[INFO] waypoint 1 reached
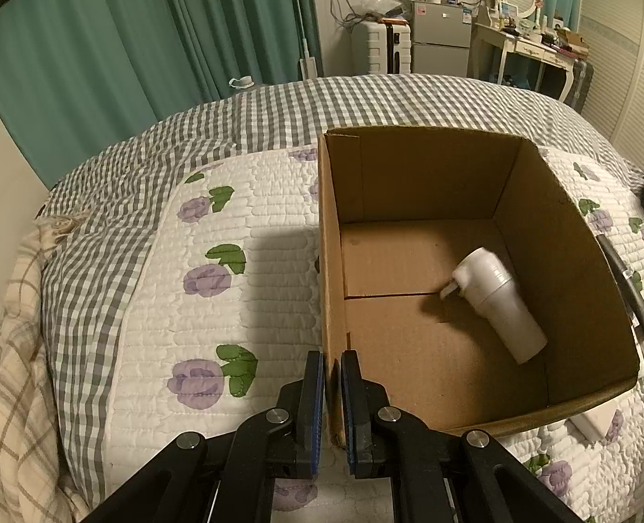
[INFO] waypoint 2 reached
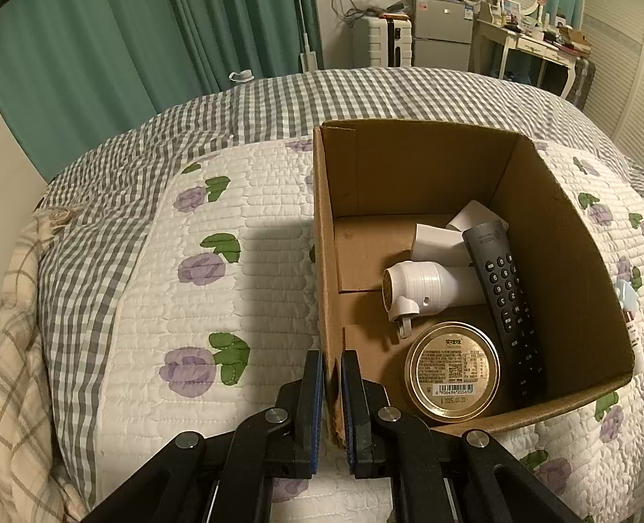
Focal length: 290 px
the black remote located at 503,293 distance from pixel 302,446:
8in
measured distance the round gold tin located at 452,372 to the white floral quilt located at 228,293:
7in
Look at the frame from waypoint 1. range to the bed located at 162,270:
10in
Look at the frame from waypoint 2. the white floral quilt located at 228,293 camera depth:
9in
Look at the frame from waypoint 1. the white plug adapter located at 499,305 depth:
8in
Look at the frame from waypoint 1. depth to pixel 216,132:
17in
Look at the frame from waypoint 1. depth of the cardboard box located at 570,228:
6in
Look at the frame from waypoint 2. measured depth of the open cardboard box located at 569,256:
6in
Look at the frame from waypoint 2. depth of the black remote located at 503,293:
7in
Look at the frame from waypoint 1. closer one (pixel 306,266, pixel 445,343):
pixel 445,343
